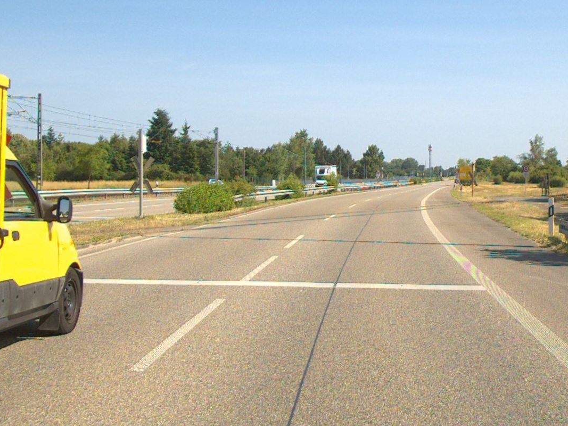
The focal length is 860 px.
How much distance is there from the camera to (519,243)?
65.8ft

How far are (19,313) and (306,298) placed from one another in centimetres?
443

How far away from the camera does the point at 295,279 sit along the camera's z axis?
1309 centimetres

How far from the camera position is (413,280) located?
12.9 meters

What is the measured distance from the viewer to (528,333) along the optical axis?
8.66m

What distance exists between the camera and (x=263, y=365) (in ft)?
23.5

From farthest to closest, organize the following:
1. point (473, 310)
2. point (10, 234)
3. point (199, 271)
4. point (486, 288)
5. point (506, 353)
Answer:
1. point (199, 271)
2. point (486, 288)
3. point (473, 310)
4. point (506, 353)
5. point (10, 234)

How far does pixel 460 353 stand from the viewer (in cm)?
761

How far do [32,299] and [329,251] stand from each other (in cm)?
1073

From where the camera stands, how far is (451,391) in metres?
6.33

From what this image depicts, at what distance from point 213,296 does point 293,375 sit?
460cm

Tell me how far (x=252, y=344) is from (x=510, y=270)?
7553 mm

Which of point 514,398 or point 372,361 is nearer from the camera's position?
point 514,398

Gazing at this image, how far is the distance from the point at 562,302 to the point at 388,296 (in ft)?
7.35

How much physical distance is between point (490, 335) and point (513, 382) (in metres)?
2.05

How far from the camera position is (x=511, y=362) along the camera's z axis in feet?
24.0

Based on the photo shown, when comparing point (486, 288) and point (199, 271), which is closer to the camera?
point (486, 288)

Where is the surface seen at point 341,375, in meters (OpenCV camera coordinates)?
(0.45, 1.21, 6.79)

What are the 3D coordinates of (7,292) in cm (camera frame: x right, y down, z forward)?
(-213, 58, 695)

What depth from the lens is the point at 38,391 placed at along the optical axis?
642 centimetres

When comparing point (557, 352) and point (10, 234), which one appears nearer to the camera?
point (10, 234)

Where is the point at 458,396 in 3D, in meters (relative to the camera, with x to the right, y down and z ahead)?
(1.23, 1.24, 6.02)

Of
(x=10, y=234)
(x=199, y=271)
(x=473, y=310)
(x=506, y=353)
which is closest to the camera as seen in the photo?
(x=10, y=234)
